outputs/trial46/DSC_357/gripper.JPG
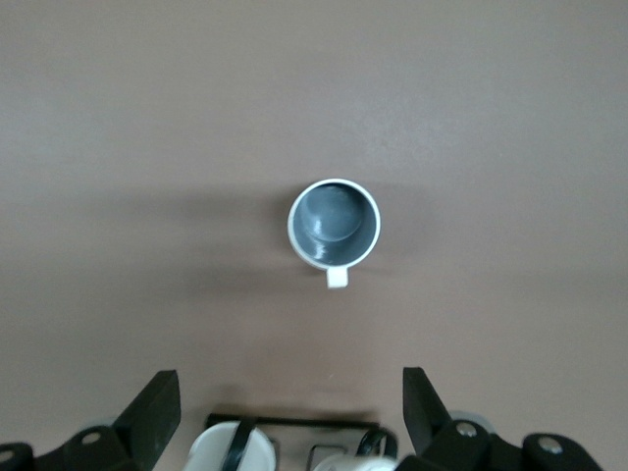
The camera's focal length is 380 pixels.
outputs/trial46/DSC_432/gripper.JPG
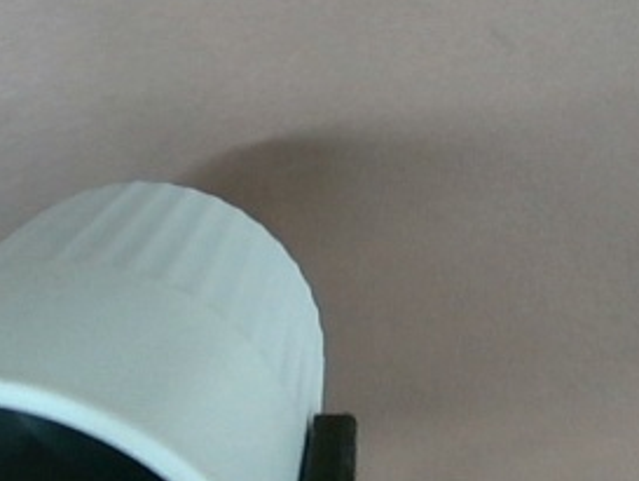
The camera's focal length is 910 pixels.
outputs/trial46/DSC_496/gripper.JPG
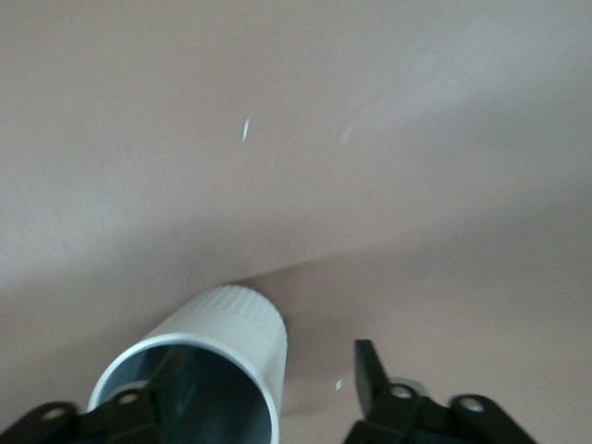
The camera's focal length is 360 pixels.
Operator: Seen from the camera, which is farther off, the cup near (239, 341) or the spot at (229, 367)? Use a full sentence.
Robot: Given the cup near (239, 341) and the spot at (229, 367), the farther one from the lens is the spot at (229, 367).
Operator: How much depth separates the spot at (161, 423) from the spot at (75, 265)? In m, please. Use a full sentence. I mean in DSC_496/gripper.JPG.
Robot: From the viewpoint, the spot at (75, 265) is farther than the spot at (161, 423) by approximately 0.126 m.
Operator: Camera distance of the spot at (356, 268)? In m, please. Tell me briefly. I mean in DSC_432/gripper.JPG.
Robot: The depth of the spot at (356, 268) is 0.234 m.
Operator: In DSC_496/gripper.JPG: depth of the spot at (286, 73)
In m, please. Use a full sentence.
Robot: The spot at (286, 73) appears at a camera distance of 0.214 m.
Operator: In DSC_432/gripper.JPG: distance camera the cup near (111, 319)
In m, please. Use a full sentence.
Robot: Along the camera's viewing axis, the cup near (111, 319) is 0.129 m out.
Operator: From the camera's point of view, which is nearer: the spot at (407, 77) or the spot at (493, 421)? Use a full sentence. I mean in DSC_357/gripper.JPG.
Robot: Between the spot at (407, 77) and the spot at (493, 421), the one more in the foreground is the spot at (407, 77).
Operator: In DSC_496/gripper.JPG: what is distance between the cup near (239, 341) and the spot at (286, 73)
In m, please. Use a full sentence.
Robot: Measured point to point, the cup near (239, 341) and the spot at (286, 73) are 0.154 m apart.
